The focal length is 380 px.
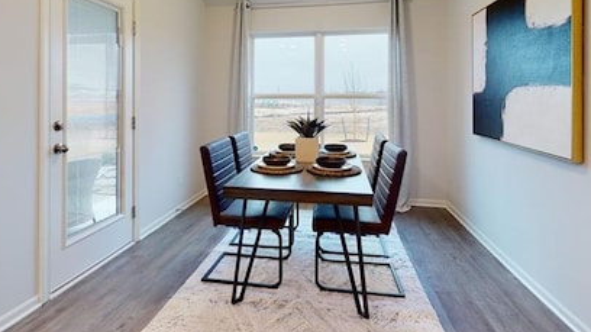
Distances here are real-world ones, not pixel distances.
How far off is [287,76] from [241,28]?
806 millimetres

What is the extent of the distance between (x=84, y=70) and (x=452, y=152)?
11.9ft

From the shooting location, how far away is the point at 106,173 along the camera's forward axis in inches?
112

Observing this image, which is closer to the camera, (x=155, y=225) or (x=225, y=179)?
(x=225, y=179)

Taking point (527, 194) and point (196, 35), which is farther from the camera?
point (196, 35)

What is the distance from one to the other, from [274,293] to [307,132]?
1.20 meters

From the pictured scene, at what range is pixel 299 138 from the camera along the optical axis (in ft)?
9.61

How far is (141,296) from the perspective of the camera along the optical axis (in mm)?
2335

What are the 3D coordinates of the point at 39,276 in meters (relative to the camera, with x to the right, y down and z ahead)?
(-1.48, 0.63, 2.18)

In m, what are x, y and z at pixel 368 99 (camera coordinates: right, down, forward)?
(0.87, -0.81, 4.56)

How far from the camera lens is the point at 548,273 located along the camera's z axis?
233 cm

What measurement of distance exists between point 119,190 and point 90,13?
1.34 meters

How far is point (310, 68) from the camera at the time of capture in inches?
182

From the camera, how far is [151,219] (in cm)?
347

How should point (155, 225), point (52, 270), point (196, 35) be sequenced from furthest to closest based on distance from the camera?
point (196, 35)
point (155, 225)
point (52, 270)

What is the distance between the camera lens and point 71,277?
246 centimetres

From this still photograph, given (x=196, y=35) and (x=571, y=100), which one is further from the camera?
(x=196, y=35)

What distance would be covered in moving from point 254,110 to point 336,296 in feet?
9.62

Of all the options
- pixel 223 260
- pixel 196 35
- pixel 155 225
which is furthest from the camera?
pixel 196 35

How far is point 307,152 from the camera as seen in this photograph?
9.52ft

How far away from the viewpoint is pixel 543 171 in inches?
92.3

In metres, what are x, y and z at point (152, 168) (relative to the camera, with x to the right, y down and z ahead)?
(-1.32, 0.02, 3.46)

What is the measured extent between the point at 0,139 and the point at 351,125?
3.54 m
